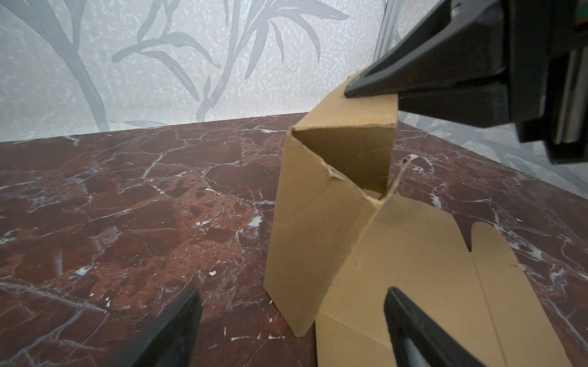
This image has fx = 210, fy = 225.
Q: How far is the cardboard box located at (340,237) from me, looking through this camera? Report lengths in m. Tell me briefly.
A: 0.107 m or so.
Q: quick check: the cardboard box left or right of the tool tip
Tell me briefly.
A: Should be right.
Q: Does the robot need to move its hand up or down, as its camera sees things, to point at the cardboard box? Tell me briefly.
A: Direction: up.
